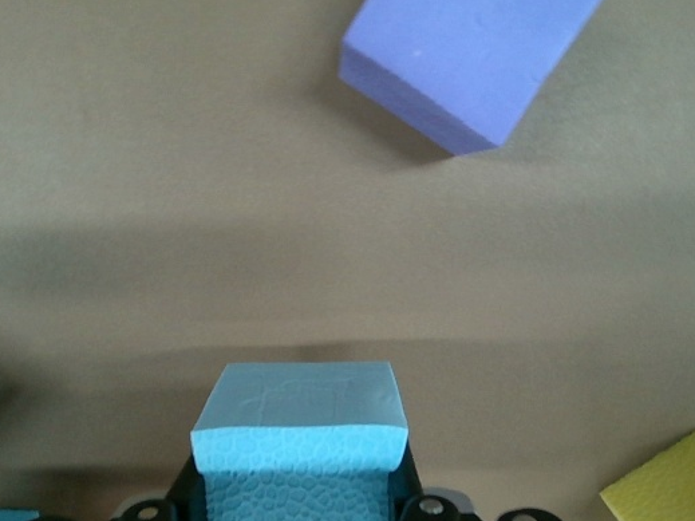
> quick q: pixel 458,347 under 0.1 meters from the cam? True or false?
False.
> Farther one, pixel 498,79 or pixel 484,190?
Pixel 484,190 is the more distant one.
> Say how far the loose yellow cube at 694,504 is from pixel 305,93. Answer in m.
Roughly 0.24 meters.
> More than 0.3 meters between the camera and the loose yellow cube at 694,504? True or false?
False.
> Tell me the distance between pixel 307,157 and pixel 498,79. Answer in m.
The distance is about 0.09 meters.
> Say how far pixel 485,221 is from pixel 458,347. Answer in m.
approx 0.06 meters
